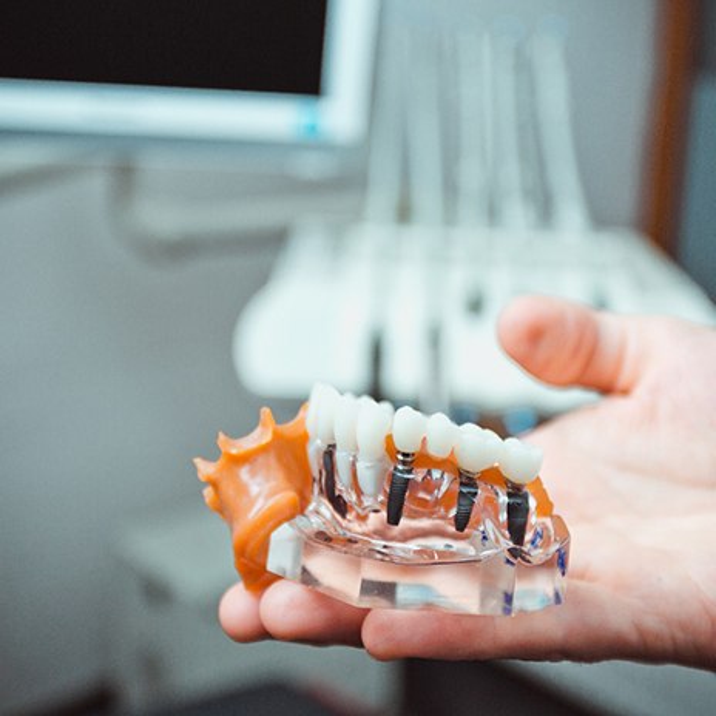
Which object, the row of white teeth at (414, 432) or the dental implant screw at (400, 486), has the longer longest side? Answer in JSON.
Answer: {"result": "row of white teeth"}
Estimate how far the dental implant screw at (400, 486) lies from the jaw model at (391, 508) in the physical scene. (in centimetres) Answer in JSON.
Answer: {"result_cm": 0.5}
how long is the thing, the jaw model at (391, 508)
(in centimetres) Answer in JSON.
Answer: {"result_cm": 7.7}
